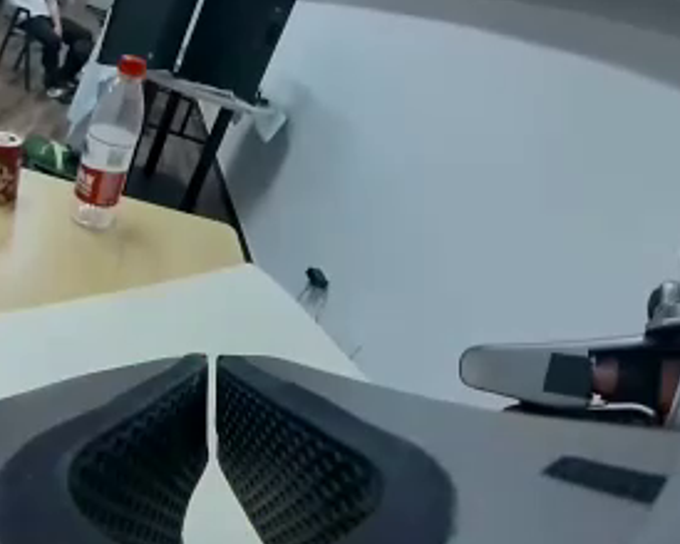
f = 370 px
Query: Find the depth of the folder at [130, 329]. Use a full sentence.
Result: The depth at the folder at [130, 329] is 0.28 metres.
Query: Which of the surface at [336, 326] and the surface at [204, 259] is at the greater distance from the camera? Use a full sentence.
Result: Between the surface at [336, 326] and the surface at [204, 259], the more distant from the lens is the surface at [336, 326].
Query: the depth at the surface at [385, 40]? Use a full sentence.
Result: In camera coordinates, the surface at [385, 40] has a depth of 1.23 metres.
Query: What is the direct line distance between the folder at [130, 329] and the surface at [70, 170]? Use a full sentence.
Result: In the real scene, the folder at [130, 329] and the surface at [70, 170] are separated by 1.39 metres, point to point.
Query: Say the depth of the surface at [70, 170]. Use a full sentence.
Result: The z-distance from the camera to the surface at [70, 170] is 1.22 metres.
Query: Out of the surface at [73, 93] and the surface at [380, 137], which is closer in? Use a full sentence.
Result: Weighing the surface at [73, 93] against the surface at [380, 137] for camera distance, the nearer is the surface at [380, 137].
